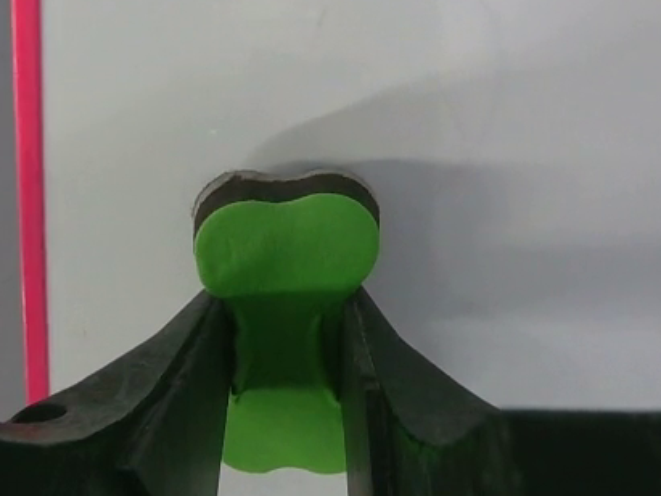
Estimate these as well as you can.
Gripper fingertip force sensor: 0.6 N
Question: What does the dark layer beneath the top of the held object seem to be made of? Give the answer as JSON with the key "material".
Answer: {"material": "foam or felt, by the look of it"}

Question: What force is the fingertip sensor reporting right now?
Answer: 0.6 N

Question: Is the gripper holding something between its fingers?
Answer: Yes, it has a green object pinched between its two fingers.

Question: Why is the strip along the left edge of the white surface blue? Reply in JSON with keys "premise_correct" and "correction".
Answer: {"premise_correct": false, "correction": "The strip along the left edge is bright pinkish red, not blue."}

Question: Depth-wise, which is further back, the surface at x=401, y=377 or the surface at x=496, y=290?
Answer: surface at x=496, y=290

